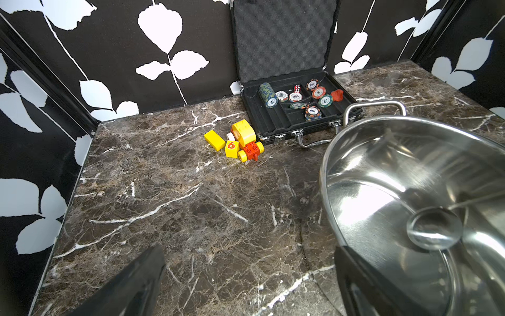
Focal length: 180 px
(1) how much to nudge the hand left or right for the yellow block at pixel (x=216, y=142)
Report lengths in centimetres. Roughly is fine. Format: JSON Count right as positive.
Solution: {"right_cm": -8}
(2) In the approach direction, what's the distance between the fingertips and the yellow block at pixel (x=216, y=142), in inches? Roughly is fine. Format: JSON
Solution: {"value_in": 14}
